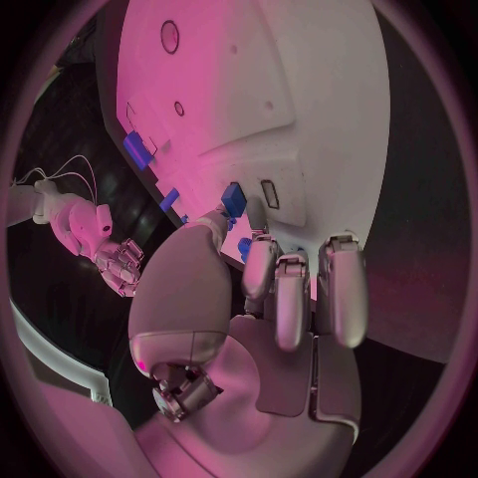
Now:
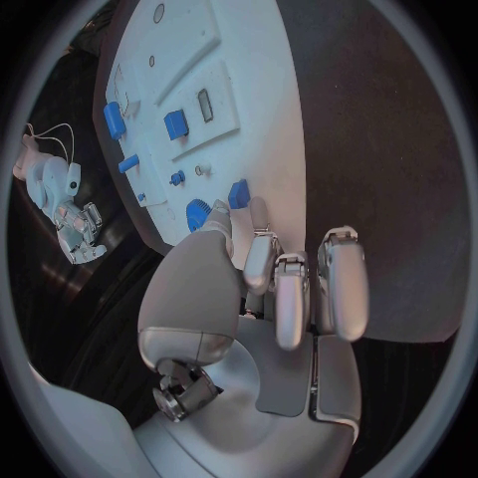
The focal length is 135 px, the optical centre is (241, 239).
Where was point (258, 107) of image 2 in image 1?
[329, 213]
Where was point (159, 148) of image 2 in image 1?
[205, 191]
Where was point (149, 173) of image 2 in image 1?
[194, 206]
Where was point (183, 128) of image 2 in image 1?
[242, 203]
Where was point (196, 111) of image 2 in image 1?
[258, 192]
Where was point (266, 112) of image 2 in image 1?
[335, 220]
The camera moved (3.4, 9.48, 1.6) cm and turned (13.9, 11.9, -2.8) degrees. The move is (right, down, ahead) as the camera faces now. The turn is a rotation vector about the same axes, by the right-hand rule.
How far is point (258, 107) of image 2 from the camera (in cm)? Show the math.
Same point in image 1: (329, 213)
Lens distortion: too large to triangulate
Estimated depth ≈ 8.7 cm
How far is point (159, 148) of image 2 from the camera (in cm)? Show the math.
Same point in image 1: (205, 191)
Lens distortion: too large to triangulate
Estimated depth ≈ 16.4 cm
